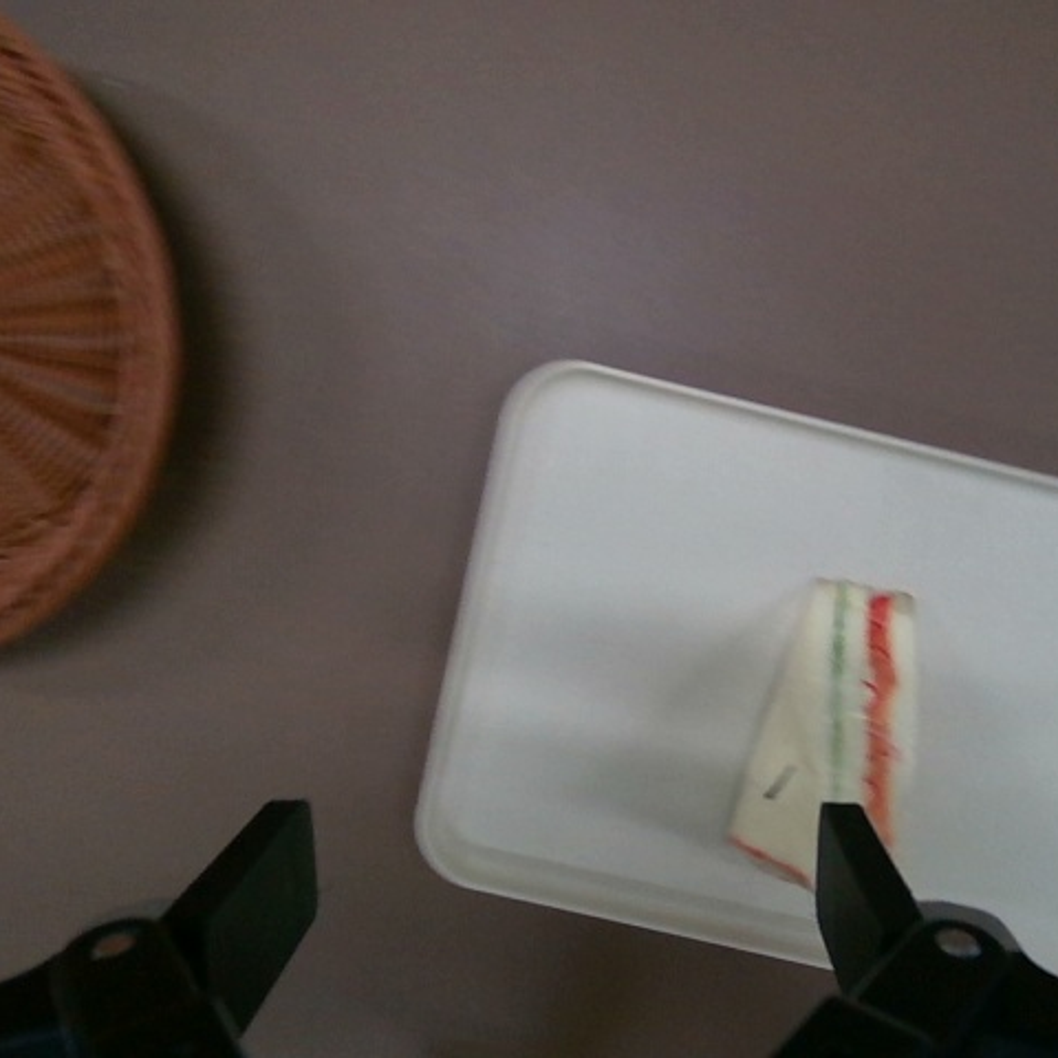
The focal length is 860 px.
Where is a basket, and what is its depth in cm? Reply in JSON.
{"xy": [49, 303], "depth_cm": 38.7}
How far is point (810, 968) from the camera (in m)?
0.44
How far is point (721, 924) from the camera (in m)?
0.43
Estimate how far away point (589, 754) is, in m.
0.42
